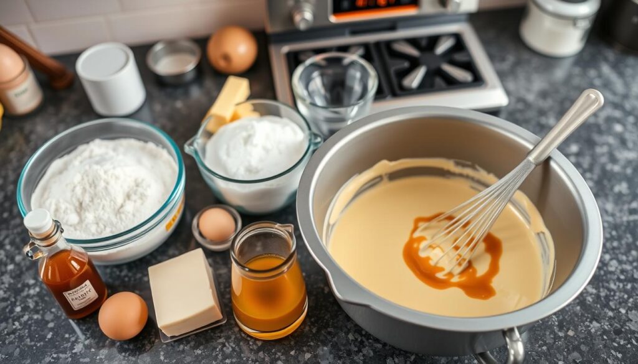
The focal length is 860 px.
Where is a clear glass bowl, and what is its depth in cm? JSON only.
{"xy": [135, 234], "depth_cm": 90.1}
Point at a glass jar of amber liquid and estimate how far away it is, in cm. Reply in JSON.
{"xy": [267, 281], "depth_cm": 83.5}
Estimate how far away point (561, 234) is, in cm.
89.1
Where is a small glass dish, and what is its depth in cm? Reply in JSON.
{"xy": [260, 187], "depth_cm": 92.4}
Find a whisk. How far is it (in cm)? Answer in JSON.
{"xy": [496, 196], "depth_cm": 89.4}
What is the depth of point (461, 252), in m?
0.923
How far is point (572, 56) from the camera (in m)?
1.153
